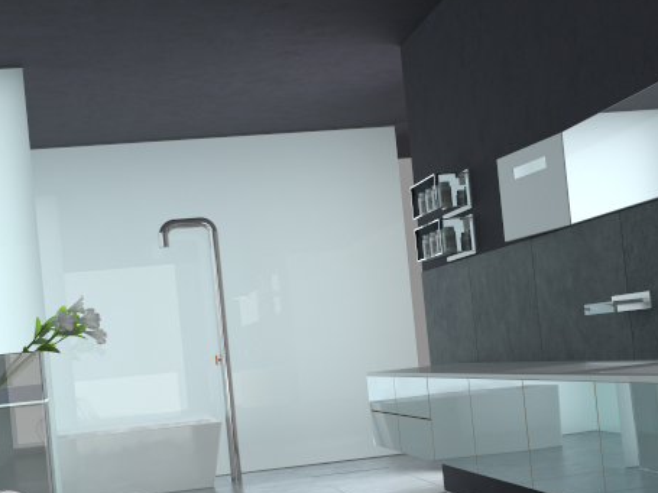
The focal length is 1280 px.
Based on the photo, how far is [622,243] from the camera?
6.64 m

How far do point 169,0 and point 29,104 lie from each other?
341 cm

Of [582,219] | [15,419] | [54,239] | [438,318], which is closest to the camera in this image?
[582,219]

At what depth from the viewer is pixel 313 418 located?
1441 centimetres

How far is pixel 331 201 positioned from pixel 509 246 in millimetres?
6359

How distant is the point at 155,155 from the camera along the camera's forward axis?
14.4m

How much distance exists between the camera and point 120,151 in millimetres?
14326

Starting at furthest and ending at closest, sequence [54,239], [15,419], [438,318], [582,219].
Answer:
[54,239] → [438,318] → [15,419] → [582,219]

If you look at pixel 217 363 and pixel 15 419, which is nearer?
pixel 15 419

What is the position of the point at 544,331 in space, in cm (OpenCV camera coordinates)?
(134, 53, 791)

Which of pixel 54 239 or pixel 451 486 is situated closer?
pixel 451 486

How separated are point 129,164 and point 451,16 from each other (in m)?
5.86

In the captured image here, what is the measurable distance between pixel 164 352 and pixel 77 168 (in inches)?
87.7

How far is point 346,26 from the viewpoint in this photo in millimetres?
10144

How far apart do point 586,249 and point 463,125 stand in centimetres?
243

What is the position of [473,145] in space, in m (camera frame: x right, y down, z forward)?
(1.03, -0.72, 9.13)

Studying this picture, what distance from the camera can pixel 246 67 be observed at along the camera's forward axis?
11.2 metres

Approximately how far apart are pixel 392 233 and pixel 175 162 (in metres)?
2.58

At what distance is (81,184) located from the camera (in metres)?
14.2

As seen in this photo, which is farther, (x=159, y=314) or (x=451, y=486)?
(x=159, y=314)

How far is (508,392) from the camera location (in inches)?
251

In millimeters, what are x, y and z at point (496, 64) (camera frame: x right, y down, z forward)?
(1106, -1196, 8493)

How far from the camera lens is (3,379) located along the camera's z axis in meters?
9.40
